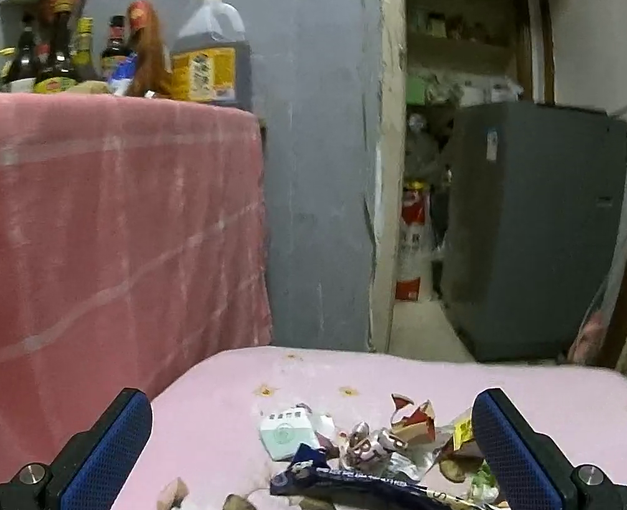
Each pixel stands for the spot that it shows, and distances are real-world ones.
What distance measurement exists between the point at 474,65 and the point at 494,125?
3.123 feet

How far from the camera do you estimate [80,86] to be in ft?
1.47

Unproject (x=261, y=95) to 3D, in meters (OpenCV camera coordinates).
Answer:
(-0.094, -0.292, 0.651)

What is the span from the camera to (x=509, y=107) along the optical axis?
0.91 m

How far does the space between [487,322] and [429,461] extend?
100.8 centimetres

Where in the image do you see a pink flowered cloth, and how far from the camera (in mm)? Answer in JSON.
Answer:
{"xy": [207, 424], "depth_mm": 253}

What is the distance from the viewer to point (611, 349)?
0.80 meters

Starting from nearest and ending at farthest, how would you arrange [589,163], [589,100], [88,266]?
1. [88,266]
2. [589,163]
3. [589,100]

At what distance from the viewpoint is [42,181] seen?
0.565 ft

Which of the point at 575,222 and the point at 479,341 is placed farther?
the point at 479,341

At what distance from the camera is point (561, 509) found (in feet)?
0.17

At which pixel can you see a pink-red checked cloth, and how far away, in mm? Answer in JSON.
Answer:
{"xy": [26, 249], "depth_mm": 165}

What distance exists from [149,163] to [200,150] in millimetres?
103

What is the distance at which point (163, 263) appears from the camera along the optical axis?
330mm

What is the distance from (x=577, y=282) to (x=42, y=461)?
4.427ft

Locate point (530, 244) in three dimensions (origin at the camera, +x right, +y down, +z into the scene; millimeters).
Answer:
(649, -42, 1016)

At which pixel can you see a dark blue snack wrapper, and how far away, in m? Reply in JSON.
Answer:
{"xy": [387, 492], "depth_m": 0.179}

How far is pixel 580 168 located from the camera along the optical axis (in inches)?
36.84

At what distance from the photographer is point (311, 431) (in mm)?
232

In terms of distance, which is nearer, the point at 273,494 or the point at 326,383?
the point at 273,494
